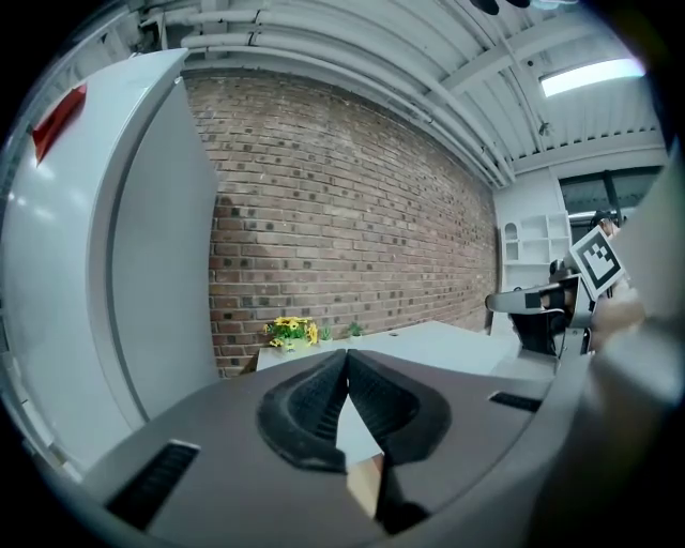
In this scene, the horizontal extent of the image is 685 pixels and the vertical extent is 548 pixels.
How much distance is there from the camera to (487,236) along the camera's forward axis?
1.68m

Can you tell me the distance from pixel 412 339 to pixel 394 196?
2.921 feet

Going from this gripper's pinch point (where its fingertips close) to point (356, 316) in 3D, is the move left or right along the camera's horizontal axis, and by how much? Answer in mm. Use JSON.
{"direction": "right", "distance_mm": 73}

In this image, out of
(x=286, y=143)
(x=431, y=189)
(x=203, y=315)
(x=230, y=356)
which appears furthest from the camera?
(x=431, y=189)

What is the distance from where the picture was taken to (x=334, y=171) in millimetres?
802

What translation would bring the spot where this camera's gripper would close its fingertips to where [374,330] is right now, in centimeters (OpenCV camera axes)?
(18.1, 29.1, 81.3)

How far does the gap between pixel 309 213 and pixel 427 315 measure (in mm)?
1085

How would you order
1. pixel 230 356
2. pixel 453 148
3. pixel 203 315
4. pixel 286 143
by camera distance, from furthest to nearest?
pixel 453 148 → pixel 286 143 → pixel 230 356 → pixel 203 315

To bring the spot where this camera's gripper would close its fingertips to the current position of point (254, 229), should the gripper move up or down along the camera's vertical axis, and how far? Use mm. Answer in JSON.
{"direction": "up", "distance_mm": 246}

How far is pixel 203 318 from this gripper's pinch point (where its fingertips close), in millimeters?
629

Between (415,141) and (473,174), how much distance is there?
1214 mm

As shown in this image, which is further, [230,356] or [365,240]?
[365,240]

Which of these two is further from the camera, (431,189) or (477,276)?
(477,276)

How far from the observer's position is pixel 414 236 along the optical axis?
1.05 metres

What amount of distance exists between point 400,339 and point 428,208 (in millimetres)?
991

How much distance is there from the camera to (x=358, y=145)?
86.0 centimetres

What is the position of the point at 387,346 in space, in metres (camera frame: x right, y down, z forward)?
(0.226, 0.366, 0.743)

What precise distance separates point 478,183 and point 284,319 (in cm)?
274.4

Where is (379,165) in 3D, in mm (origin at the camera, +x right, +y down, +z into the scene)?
(242, -704, 927)

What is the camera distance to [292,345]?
59.5cm

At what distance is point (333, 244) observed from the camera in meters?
0.81

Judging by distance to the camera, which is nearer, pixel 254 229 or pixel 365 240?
pixel 254 229

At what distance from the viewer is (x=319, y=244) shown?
2.559ft

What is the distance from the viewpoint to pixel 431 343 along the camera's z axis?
0.75m

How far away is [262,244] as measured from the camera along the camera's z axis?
2.200 ft

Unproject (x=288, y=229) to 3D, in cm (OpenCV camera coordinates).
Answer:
(-25.1, -20.1, 71.6)

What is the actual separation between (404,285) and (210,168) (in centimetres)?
114.3
